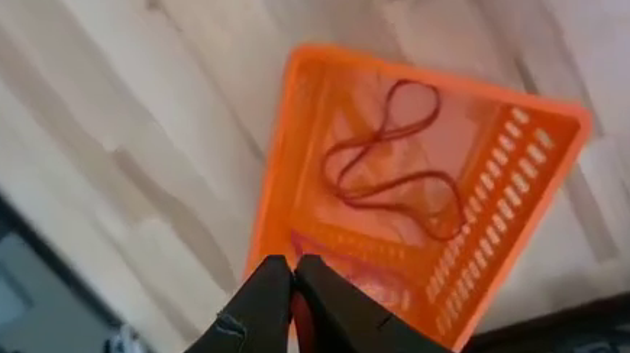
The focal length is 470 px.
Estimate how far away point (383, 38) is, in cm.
22.4
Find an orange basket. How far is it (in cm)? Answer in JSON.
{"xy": [425, 245], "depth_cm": 27.0}
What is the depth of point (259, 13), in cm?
23.4
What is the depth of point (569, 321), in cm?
26.3
